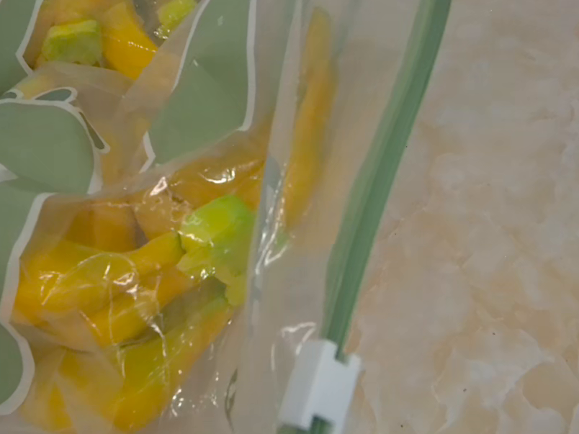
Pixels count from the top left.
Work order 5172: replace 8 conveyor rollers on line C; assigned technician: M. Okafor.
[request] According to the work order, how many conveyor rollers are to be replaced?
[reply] The work order calls for 8 conveyor rollers to be replaced.
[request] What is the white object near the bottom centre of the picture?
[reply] It is the plastic slider of the bag's zip closure.
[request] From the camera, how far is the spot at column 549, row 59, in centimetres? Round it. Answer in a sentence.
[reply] The estimated depth of the spot at column 549, row 59 from the camera is 36 centimetres.
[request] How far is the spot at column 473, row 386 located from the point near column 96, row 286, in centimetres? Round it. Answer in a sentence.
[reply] A string stretched from the spot at column 473, row 386 to the point near column 96, row 286 would measure 18 centimetres.
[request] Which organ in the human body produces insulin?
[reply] The pancreas
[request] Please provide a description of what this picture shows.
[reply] The picture shows a clear plastic bag with a green pattern, holding yellow produce with green ends, resting on a beige, marbled surface.
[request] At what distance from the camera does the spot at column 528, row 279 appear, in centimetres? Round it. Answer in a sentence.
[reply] Along the camera's viewing axis, the spot at column 528, row 279 is 27 centimetres out.
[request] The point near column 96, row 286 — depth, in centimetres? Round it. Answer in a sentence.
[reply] The depth at the point near column 96, row 286 is 19 centimetres.
